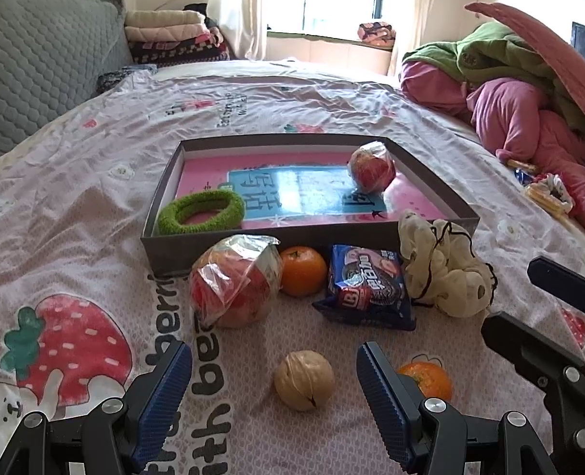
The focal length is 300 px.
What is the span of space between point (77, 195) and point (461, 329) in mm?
409

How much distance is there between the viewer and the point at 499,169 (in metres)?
0.528

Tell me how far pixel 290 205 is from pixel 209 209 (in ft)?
0.263

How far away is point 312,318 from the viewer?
0.191 m

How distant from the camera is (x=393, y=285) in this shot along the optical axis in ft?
0.613

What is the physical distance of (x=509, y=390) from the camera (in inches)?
5.79

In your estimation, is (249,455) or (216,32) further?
(216,32)

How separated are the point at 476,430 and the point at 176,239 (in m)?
0.206

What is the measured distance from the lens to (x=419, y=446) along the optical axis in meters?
0.059

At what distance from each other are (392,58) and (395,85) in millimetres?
2158

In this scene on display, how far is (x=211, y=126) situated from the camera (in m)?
0.499

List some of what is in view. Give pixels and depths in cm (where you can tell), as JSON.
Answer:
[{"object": "cream scrunchie", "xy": [446, 265]}, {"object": "shallow grey box", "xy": [311, 237], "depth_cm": 22.1}, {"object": "green hair ring", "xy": [202, 212]}, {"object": "walnut", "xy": [303, 380], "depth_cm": 14.0}, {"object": "blue snack pack", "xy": [366, 287], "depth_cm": 18.0}, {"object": "pink strawberry-print sheet", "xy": [42, 208], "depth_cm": 26.8}]

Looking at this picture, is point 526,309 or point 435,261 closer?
point 435,261

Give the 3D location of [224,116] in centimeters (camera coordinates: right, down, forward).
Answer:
(-13.0, -23.9, 53.9)

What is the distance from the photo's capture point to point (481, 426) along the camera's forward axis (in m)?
0.062

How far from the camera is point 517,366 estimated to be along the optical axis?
0.289 feet

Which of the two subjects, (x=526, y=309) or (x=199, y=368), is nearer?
(x=199, y=368)

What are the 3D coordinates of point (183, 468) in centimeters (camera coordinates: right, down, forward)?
(-5.4, 11.4, 10.7)
